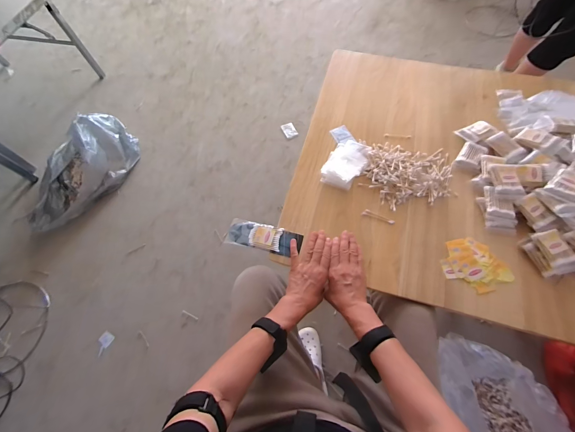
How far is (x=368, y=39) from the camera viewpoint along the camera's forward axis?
1.63 metres

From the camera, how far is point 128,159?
50.85 inches

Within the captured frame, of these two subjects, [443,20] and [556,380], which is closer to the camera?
[556,380]

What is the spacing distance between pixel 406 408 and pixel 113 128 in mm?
1518

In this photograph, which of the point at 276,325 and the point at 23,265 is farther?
the point at 23,265

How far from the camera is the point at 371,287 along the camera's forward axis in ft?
1.86

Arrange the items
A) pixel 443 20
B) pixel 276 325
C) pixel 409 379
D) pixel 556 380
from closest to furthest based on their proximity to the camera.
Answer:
pixel 409 379 → pixel 276 325 → pixel 556 380 → pixel 443 20

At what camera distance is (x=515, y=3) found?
167.6cm

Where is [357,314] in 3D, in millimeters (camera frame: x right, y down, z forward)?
(130, 183, 482)

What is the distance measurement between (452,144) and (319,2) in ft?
5.96

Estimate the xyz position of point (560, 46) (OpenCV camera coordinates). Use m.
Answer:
(1.113, -0.690, 1.052)

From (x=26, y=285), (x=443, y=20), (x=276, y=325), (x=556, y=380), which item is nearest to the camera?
(x=276, y=325)

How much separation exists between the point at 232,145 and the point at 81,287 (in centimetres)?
92.9

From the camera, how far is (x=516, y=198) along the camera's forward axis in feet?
1.93

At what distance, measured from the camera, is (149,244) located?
1145 mm

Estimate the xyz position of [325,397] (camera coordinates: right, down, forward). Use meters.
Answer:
(0.069, 0.328, 0.475)

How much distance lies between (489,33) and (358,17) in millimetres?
887

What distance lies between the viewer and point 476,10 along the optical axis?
169.7 centimetres

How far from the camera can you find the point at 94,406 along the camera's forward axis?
0.89 meters

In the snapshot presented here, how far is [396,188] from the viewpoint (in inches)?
24.98

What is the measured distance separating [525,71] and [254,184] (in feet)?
4.36

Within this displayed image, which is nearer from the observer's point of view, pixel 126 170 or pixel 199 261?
pixel 199 261

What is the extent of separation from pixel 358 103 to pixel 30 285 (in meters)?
1.46
